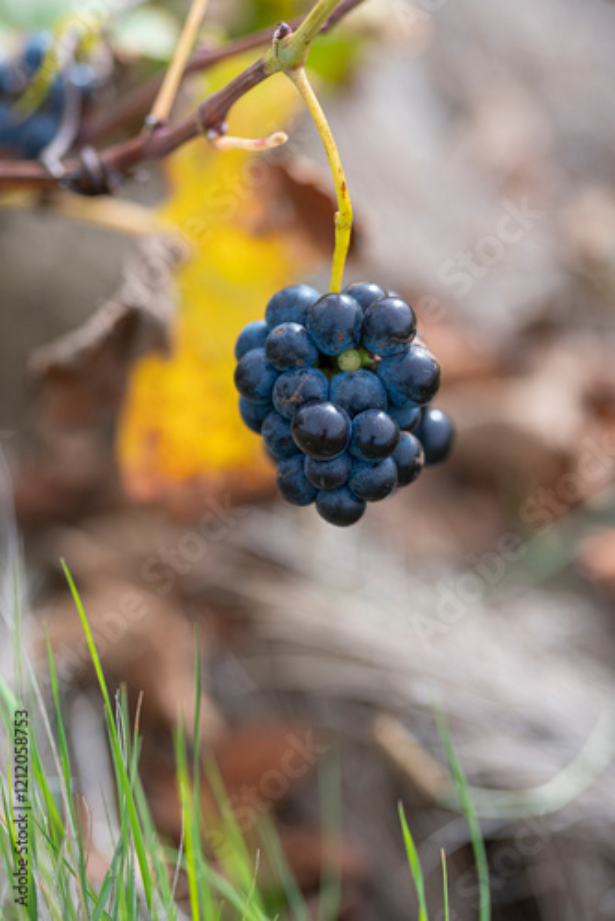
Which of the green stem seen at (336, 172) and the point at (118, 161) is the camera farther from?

the point at (118, 161)

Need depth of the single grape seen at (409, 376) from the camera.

about 31.5 cm

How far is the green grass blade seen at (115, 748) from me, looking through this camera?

about 30.7 cm

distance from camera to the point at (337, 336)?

about 31.2 cm

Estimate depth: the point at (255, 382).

about 32.8 cm

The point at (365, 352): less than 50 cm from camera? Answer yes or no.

yes

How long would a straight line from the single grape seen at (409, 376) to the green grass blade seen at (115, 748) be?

about 10.2 cm

